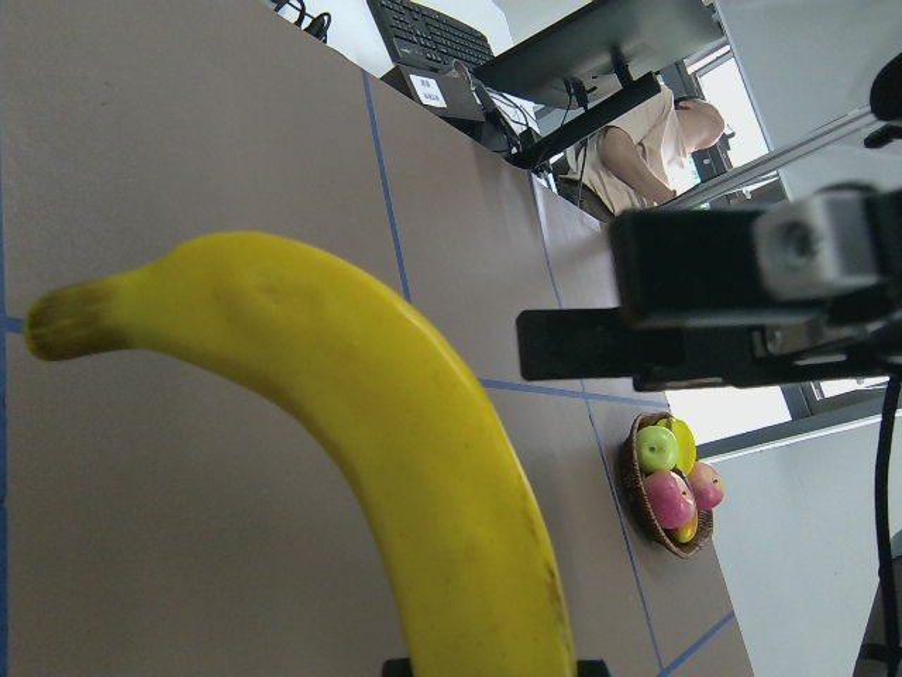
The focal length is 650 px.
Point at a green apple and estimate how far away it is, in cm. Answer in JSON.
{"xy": [656, 443], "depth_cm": 101.8}
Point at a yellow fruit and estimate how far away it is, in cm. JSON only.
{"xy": [264, 310], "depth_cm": 14.7}
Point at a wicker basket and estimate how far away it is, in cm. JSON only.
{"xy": [630, 476], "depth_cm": 98.2}
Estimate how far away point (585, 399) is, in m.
0.995
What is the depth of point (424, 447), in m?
0.140
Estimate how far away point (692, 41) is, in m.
1.155
